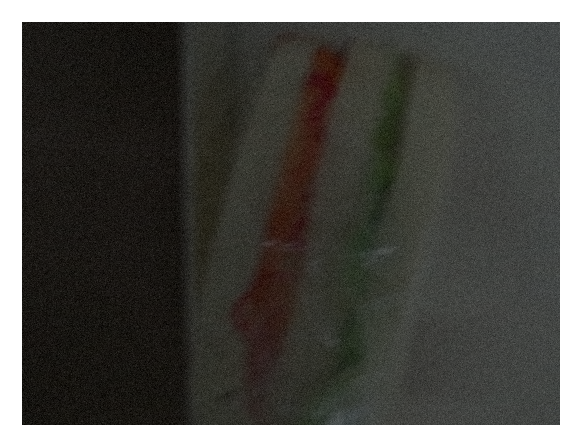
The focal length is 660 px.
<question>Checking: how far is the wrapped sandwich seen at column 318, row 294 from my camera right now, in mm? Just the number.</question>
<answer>132</answer>
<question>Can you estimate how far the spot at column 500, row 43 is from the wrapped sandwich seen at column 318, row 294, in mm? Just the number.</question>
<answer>99</answer>
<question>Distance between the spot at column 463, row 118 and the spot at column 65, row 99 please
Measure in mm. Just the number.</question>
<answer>117</answer>
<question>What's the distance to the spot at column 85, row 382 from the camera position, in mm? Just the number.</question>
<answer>239</answer>
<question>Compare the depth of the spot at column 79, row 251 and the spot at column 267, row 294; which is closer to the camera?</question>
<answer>spot at column 267, row 294</answer>
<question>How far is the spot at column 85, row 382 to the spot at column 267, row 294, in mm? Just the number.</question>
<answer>133</answer>
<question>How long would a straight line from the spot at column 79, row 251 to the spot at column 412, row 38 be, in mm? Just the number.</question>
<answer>123</answer>
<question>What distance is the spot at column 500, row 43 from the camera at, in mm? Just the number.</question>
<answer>184</answer>
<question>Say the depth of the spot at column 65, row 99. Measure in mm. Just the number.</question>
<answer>206</answer>
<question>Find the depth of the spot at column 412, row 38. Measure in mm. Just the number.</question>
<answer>186</answer>
